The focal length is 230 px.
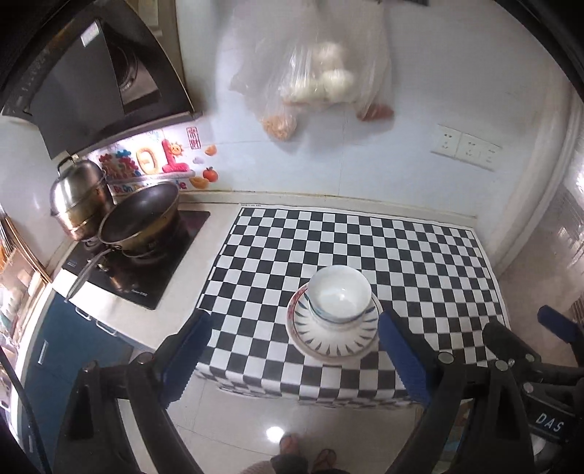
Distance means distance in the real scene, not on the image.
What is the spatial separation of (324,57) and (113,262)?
2.930 feet

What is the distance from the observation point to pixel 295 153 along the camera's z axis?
0.63 m

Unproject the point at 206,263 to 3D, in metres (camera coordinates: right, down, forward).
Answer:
(-0.250, 0.048, 0.606)

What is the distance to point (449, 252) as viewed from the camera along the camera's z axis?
1.933 ft

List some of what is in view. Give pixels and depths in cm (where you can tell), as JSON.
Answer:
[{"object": "wok", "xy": [141, 215], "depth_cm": 63.0}, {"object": "white bowl", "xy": [340, 294], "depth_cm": 39.2}, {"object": "checkered mat", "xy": [365, 241], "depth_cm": 63.8}, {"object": "steel pot", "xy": [79, 195]}]

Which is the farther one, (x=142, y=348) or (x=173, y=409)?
(x=173, y=409)

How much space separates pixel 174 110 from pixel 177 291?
1.658 ft

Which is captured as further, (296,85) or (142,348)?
(142,348)

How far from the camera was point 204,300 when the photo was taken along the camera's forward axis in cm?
52.3

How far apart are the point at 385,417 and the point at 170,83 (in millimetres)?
1599

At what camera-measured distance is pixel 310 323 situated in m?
0.44

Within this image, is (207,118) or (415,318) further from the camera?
(207,118)

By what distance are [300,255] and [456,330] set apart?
47.2cm

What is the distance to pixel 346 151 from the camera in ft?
1.95

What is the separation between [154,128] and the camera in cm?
51.4

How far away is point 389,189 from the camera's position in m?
0.66

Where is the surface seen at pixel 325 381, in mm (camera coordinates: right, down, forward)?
(63, 269, 383)

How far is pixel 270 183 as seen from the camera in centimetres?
73.1
